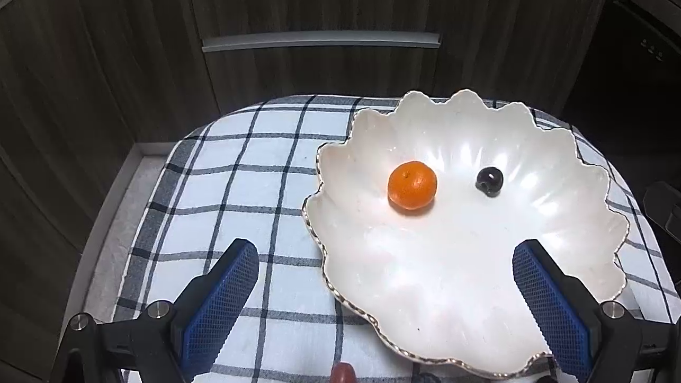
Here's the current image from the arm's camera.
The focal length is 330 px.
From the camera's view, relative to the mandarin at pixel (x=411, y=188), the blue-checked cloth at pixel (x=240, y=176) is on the left.
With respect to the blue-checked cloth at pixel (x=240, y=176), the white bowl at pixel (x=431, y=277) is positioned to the right in the frame.
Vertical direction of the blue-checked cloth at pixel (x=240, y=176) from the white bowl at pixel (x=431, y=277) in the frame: up
